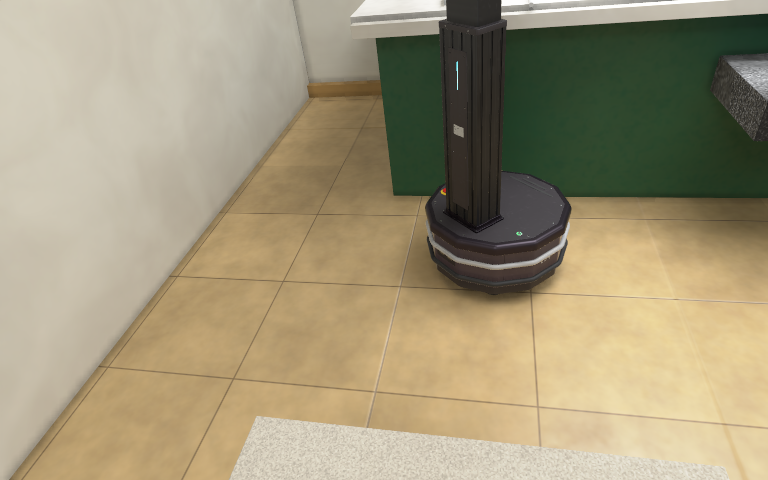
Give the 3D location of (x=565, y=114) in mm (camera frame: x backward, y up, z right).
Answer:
(-2058, 515, 744)

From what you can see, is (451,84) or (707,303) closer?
(451,84)

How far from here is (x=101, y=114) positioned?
1747 millimetres

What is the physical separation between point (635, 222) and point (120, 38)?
212.3 centimetres

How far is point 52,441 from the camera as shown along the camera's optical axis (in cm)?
153.4

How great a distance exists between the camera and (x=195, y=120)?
2.29 meters

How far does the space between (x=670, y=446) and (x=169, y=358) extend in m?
1.57

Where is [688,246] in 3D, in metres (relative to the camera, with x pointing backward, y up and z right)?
(-1.927, -0.025, 1.169)

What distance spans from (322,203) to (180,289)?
776mm

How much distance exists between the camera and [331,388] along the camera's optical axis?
157.8cm

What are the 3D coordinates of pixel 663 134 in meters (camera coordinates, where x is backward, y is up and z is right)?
(-2.033, 0.427, 1.132)

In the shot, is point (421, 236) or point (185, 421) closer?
point (185, 421)

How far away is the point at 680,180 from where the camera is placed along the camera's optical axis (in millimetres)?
2137

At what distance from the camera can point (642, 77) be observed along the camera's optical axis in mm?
1918

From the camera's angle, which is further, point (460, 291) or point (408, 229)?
point (408, 229)

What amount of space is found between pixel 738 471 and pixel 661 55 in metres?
1.41

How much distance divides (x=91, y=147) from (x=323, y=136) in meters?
1.56

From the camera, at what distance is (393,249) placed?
211.4 cm

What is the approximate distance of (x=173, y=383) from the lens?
1.66 meters

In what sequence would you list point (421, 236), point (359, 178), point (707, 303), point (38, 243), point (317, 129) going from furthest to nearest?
point (317, 129) > point (359, 178) > point (421, 236) > point (707, 303) > point (38, 243)

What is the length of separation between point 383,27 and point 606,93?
2.990 ft

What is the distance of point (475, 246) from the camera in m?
1.67

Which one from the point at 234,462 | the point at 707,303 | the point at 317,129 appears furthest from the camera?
the point at 317,129
